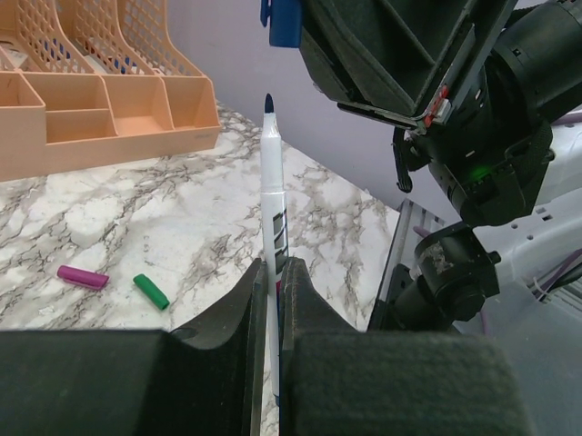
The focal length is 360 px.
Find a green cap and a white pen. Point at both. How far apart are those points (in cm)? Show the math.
Green cap: at (144, 283), depth ≈ 34.4 cm
White pen: at (274, 209), depth ≈ 13.4 cm
Offset in the image plane ≈ 15.2 cm
Depth offset = 34.4 − 13.4 = 21.0 cm
Straight-line distance = √(offset in the image plane² + depth offset²) = √(15.2² + 21.0²) = 25.9 cm
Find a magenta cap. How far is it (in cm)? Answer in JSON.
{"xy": [79, 277], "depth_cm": 32.2}
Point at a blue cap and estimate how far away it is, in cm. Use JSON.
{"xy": [282, 15], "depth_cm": 11.6}
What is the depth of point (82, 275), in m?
0.323
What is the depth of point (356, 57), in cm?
13.4
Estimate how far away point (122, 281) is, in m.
0.347
